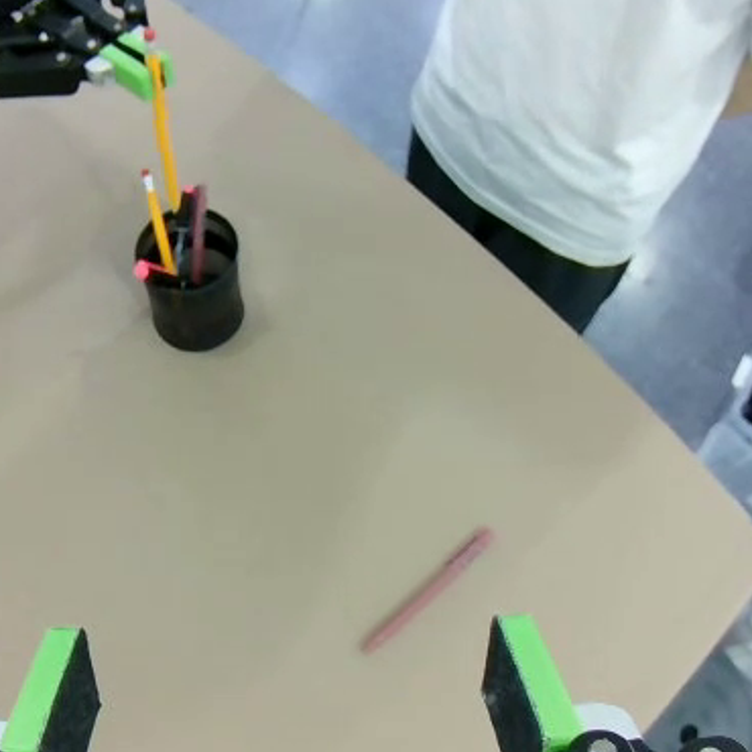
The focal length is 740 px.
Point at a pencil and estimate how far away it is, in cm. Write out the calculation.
Position in the image: (478, 543)
Endpoints: (366, 652), (490, 531)
Apparent span = √((490 − 366)² + (652 − 531)²) = 173 px
Real span ≈ 13.9 cm
Distance from the camera = focal length × real span / apparent span = 740 × 13.9 / 173 = 59.5 cm
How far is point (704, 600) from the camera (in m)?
0.55
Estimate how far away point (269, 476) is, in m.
0.60
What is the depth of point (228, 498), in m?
0.59
